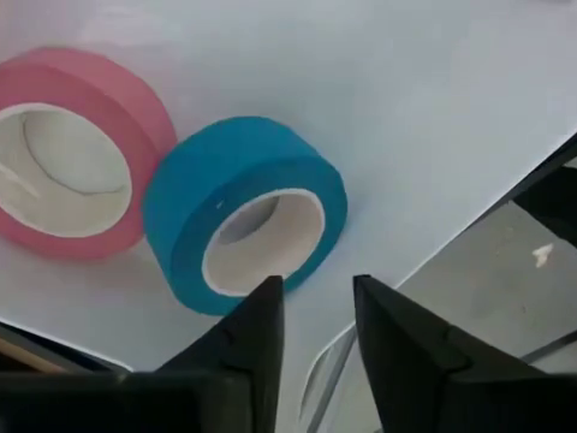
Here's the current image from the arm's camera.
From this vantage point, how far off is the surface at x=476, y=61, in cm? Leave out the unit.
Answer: 13.8
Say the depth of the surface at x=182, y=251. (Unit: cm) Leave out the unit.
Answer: 10.9
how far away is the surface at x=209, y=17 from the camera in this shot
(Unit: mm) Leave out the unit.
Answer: 119
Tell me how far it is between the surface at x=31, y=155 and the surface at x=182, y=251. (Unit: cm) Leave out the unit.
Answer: 5.6
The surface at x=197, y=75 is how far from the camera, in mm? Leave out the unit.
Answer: 127
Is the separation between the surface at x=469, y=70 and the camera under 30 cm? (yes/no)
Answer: yes
